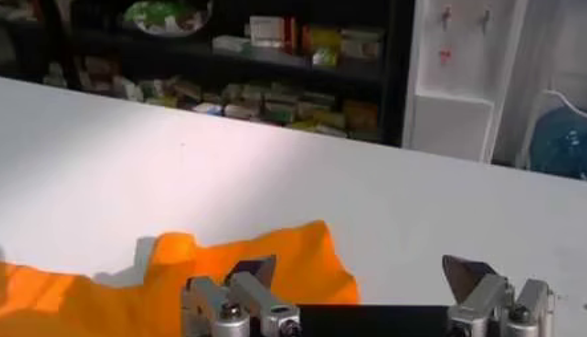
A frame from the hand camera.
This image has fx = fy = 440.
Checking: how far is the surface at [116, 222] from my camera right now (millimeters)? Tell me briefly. Looks like 361mm.
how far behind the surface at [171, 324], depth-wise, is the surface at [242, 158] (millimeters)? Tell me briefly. 152mm more distance.
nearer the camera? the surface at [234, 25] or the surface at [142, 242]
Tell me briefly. The surface at [142, 242], it seems.
